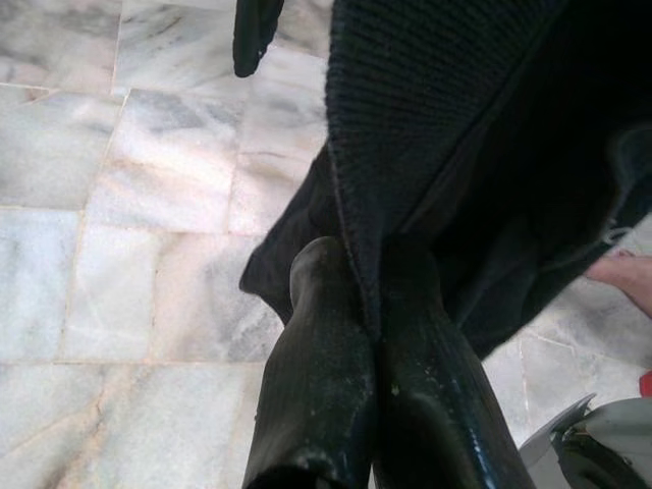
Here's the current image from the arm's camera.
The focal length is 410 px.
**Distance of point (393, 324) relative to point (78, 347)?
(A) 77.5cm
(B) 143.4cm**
(A) 77.5cm

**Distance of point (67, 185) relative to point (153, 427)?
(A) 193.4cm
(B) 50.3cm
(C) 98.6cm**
(B) 50.3cm

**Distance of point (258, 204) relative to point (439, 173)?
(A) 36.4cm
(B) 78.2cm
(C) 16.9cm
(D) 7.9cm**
(B) 78.2cm

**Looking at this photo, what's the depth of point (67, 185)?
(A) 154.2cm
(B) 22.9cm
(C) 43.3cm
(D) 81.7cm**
(D) 81.7cm

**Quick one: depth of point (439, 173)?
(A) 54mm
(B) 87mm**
(B) 87mm

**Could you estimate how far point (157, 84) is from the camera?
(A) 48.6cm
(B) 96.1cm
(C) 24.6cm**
(B) 96.1cm

